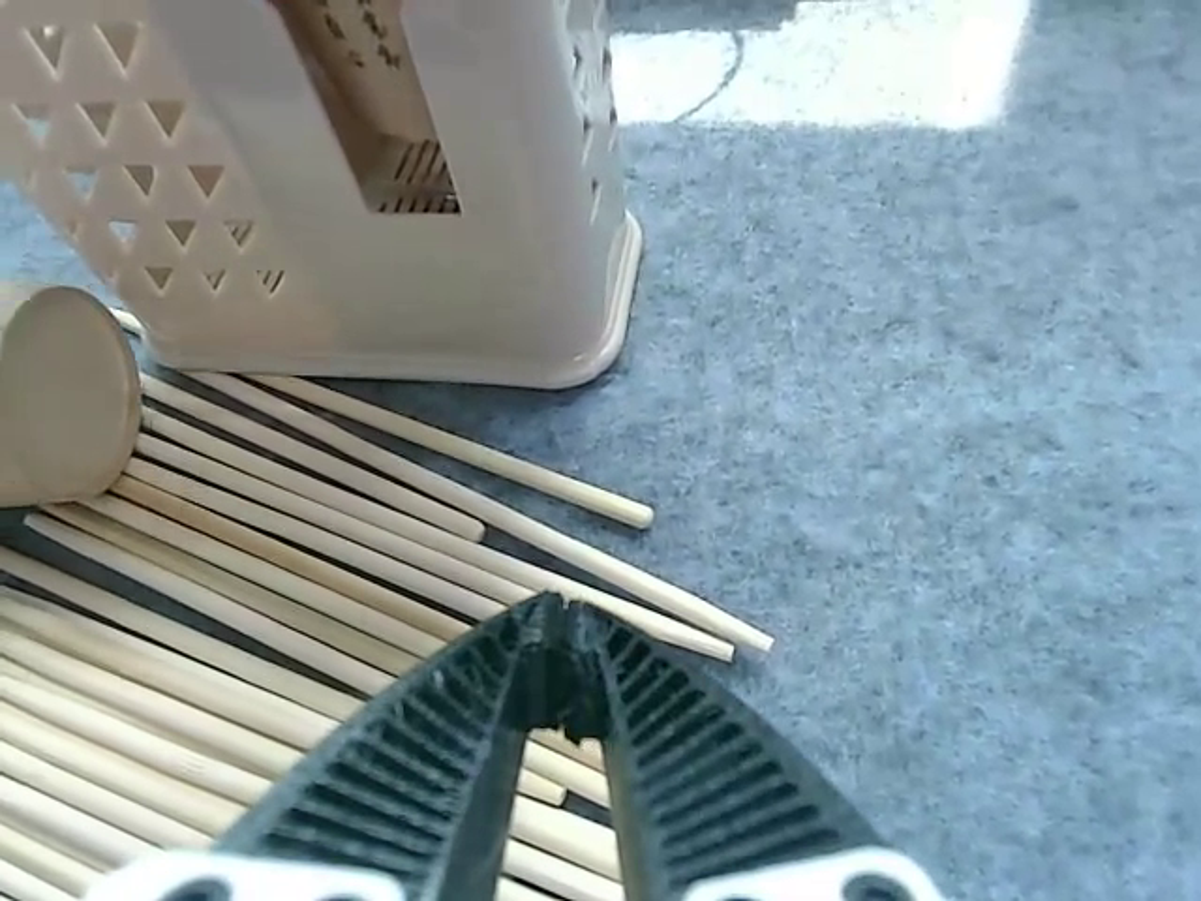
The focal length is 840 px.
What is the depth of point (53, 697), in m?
0.197
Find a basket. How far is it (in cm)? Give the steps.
Location: (368, 188)
Edges: (27, 194), (623, 194)
Span in pixels = 623 - 27 = 596 px
Actual span: about 13.9 cm
Depth = focal length * actual span / span in pixels = 840 * 13.9 / 596 = 19.6 cm
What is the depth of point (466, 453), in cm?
21.9
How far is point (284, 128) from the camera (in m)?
0.171
